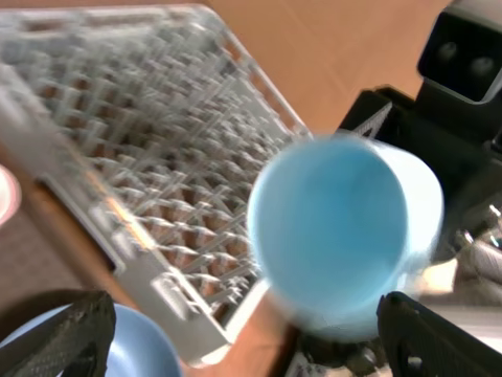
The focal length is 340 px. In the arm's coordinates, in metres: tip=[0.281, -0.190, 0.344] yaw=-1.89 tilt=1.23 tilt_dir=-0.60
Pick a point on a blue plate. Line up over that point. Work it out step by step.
Blue plate: pixel (143, 356)
Spot straight below the gripper: below the picture
Offset right in the picture ≈ 0.111 m
Offset up in the picture ≈ 0.059 m
Picture right, in the arm's axes = (cos(yaw), sin(yaw)) = (cos(-1.89), sin(-1.89)) = (-0.314, -0.949)
Picture up, in the arm's axes = (-sin(yaw), cos(yaw)) = (0.949, -0.314)
Move = offset right * picture right + offset up * picture up = 0.111 * (-0.314, -0.949) + 0.059 * (0.949, -0.314) = (0.021, -0.124) m
Goal = tip + move = (0.281, -0.190) + (0.021, -0.124) = (0.302, -0.314) m
Distance to move = sqrt(0.021^2 + (-0.124)^2) = 0.126 m
Lined up already (within 0.02 m)? 0.126 >= 0.02, so no
